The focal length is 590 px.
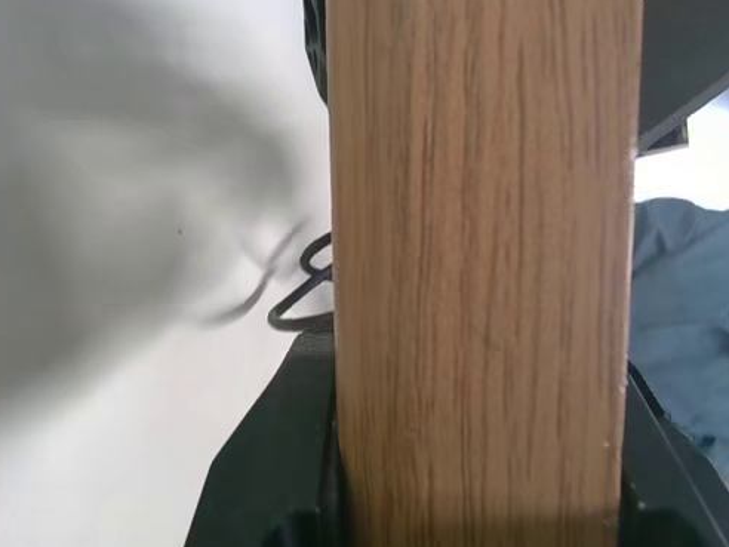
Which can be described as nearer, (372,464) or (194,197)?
(372,464)

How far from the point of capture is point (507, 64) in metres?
0.05

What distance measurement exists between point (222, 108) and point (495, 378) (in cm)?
25.5

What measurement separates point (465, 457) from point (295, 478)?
0.02 m

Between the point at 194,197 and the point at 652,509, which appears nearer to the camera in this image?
the point at 652,509

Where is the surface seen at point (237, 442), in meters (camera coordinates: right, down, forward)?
(-0.014, 0.019, 0.064)

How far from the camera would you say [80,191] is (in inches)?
7.08

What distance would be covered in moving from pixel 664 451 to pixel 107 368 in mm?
156

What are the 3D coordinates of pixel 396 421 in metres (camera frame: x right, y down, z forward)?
(0.003, 0.015, 0.058)

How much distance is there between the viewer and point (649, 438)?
65mm

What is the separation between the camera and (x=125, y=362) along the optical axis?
0.18 metres

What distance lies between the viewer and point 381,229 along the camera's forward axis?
0.187 ft

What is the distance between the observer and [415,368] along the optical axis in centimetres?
5.7

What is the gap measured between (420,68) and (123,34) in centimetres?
19.7

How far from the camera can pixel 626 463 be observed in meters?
0.06

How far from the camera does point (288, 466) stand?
0.195 ft

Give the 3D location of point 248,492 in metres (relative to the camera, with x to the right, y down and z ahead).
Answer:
(-0.011, 0.022, 0.057)

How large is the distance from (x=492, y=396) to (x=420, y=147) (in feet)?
0.08

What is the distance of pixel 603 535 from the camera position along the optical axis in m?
0.06

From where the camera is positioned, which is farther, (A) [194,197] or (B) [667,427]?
(A) [194,197]
